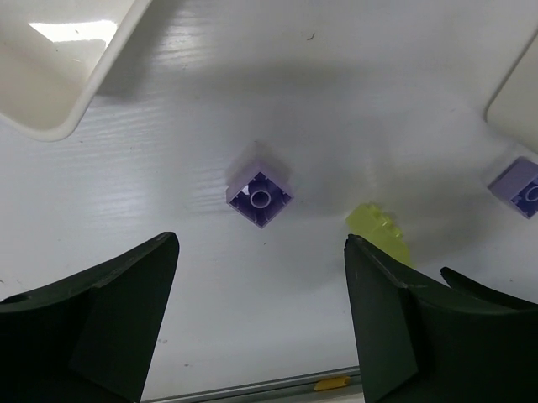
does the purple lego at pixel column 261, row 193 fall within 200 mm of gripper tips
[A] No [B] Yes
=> [B] Yes
